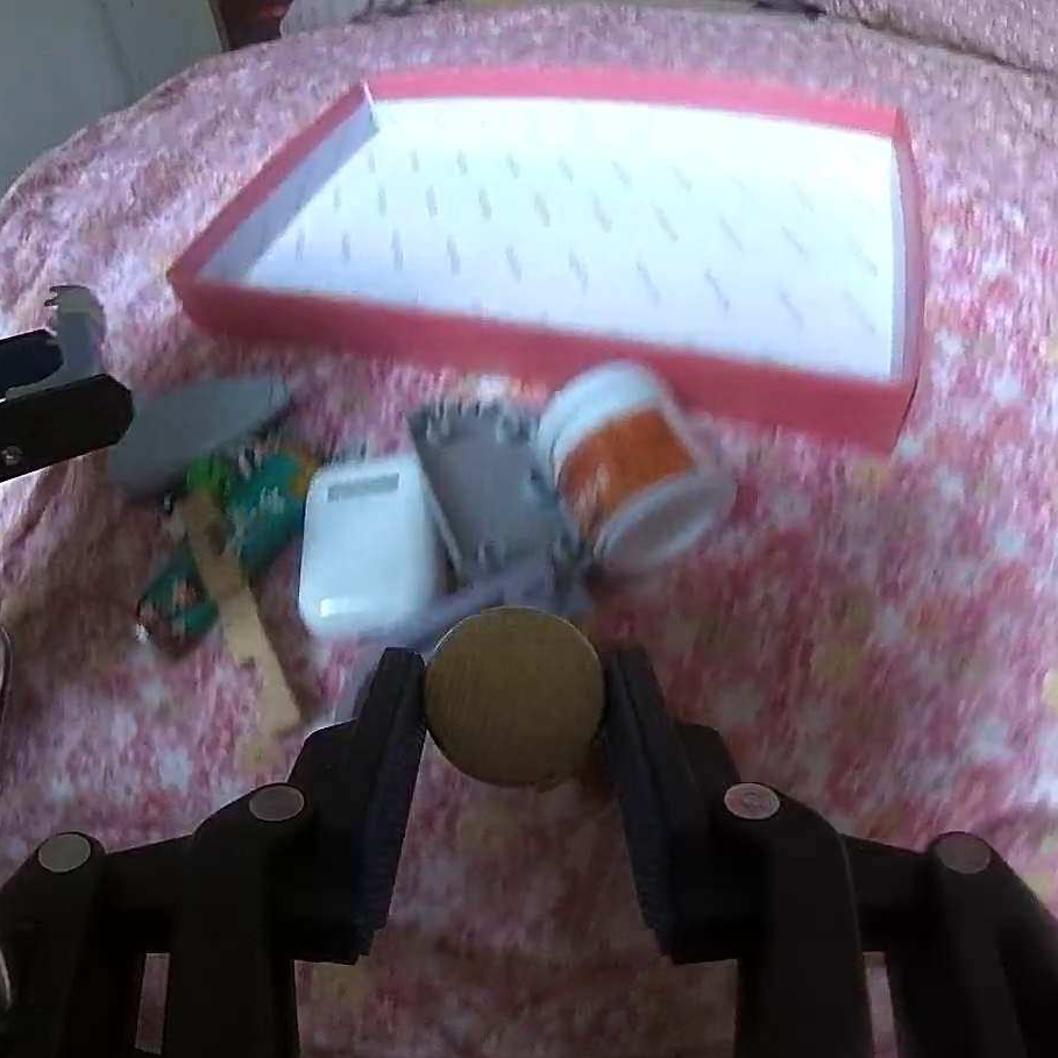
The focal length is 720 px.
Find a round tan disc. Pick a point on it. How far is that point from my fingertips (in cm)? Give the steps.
Where the fingertips would meet: at (525, 681), depth ≈ 12.9 cm
Round tan disc: at (515, 681), depth ≈ 11.2 cm
Forward = object depth - fingertip depth = 11.2 - 12.9 = -1.7 cm
Right of the fingertips ≈ -0.2 cm
Down from the fingertips ≈ -0.5 cm
Straight-line distance = sqrt(forward^2 + right^2 + down^2) = sqrt((-1.7)^2 + (-0.2)^2 + (-0.5)^2) = 1.8 cm
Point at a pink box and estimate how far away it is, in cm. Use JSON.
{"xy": [533, 225], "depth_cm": 28.7}
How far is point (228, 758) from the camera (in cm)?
18.2
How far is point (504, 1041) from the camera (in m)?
0.124
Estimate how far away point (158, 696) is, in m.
0.196
